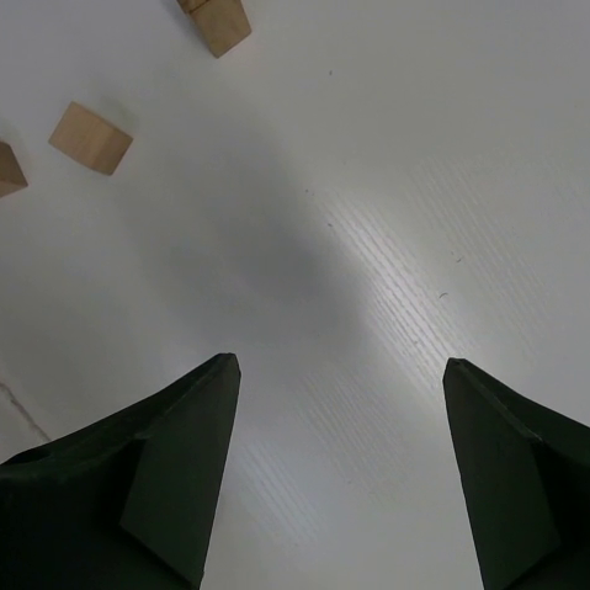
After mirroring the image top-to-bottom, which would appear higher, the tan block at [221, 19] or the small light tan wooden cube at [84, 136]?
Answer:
the small light tan wooden cube
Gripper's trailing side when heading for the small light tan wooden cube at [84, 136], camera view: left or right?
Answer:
right
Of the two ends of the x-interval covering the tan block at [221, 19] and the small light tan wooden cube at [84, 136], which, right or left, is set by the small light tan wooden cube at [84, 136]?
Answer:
left
